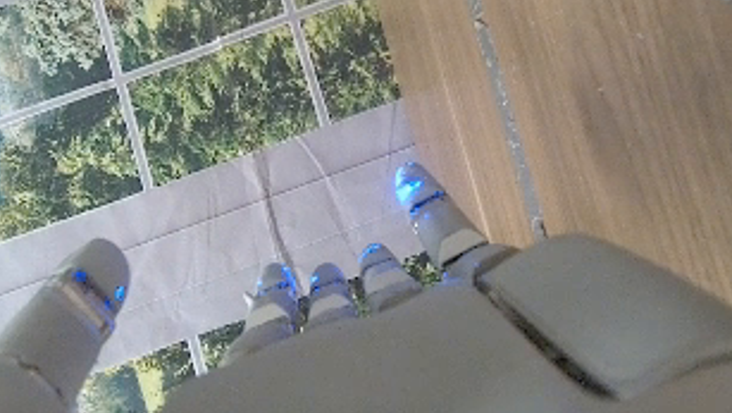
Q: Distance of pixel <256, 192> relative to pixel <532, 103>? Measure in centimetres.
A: 33.8 centimetres.
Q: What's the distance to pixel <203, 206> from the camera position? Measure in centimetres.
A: 53.8 centimetres.
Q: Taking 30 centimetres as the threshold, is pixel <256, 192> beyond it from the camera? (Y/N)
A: Y.
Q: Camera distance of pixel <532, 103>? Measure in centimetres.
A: 27.0 centimetres.
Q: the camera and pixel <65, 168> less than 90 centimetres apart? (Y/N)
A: Y.
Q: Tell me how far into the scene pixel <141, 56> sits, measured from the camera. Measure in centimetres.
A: 54.1 centimetres.
